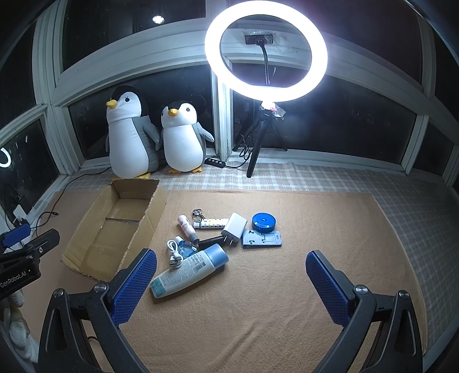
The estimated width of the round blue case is 5.0 centimetres.
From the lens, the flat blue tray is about 33.8 centimetres away.
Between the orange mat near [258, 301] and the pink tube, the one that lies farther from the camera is the pink tube.
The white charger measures 3.7 centimetres across.
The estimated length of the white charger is 5.1 centimetres.
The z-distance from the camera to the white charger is 33.7 centimetres.
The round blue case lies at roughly 35.6 centimetres from the camera.
